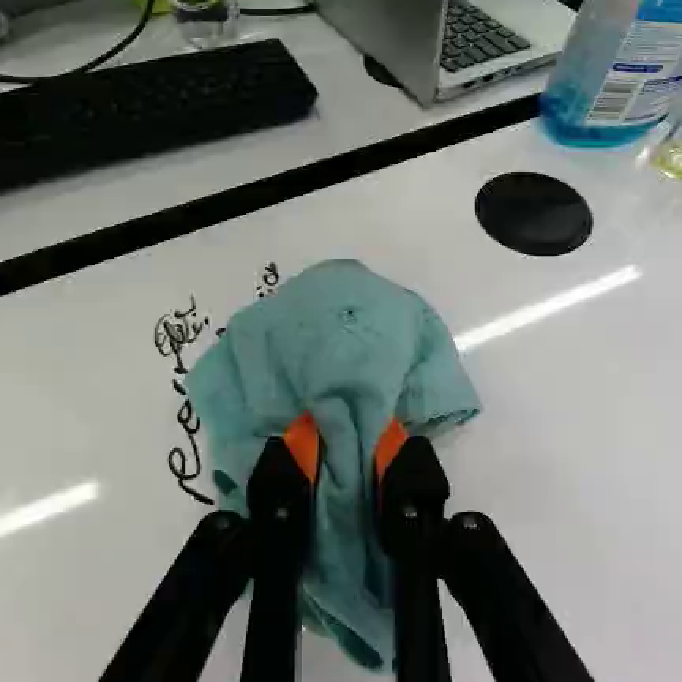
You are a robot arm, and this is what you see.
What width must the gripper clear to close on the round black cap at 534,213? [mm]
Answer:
The round black cap at 534,213: about 90 millimeters.
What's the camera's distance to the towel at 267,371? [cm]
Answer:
The depth is 16.1 centimeters.
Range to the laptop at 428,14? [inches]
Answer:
It's 11.1 inches away.
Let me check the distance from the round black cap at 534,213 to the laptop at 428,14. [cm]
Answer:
17.1 centimeters
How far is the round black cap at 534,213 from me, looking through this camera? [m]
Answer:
The camera is 0.296 meters from the round black cap at 534,213.
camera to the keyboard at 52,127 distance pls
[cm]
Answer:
Looks like 29.9 centimeters.
